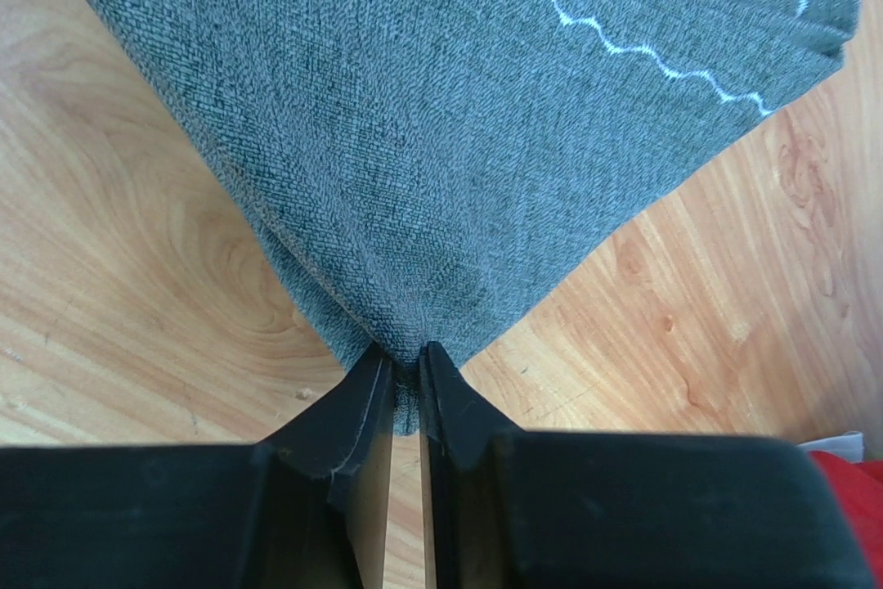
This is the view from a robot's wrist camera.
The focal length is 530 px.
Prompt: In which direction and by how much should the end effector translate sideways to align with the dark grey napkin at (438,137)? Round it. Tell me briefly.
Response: Roughly 1 centimetre right for the dark grey napkin.

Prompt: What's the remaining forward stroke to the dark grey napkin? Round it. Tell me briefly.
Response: Roughly 5 centimetres ahead of the tips.

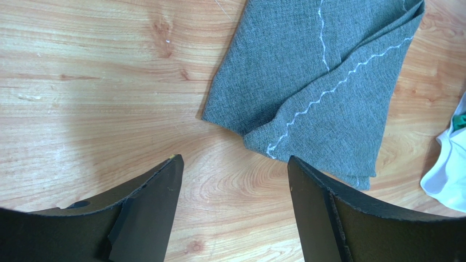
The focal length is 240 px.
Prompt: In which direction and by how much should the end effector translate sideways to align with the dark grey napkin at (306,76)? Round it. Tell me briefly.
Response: Roughly 7 centimetres right for the dark grey napkin.

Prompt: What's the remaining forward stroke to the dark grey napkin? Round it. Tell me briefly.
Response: Roughly 12 centimetres ahead of the tips.

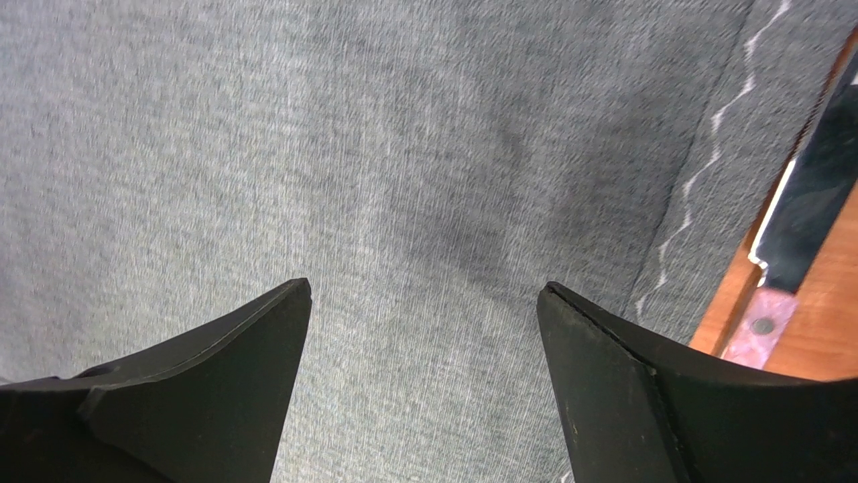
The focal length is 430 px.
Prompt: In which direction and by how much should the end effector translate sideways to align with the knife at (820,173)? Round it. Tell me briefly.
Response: Roughly 12 centimetres right for the knife.

